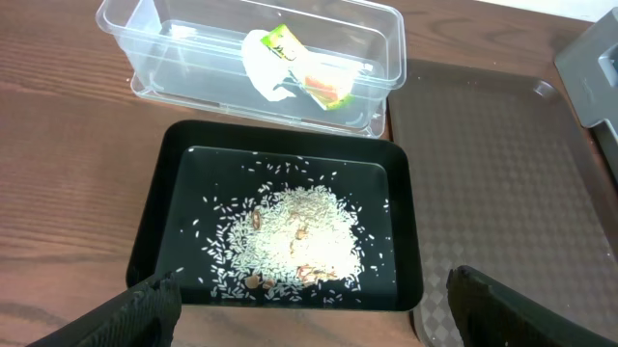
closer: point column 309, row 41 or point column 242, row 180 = Point column 242, row 180
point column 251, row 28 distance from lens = 16.7 inches
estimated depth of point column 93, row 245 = 12.1 inches
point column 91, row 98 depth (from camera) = 14.9 inches
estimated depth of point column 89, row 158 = 13.6 inches
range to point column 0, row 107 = 14.0 inches
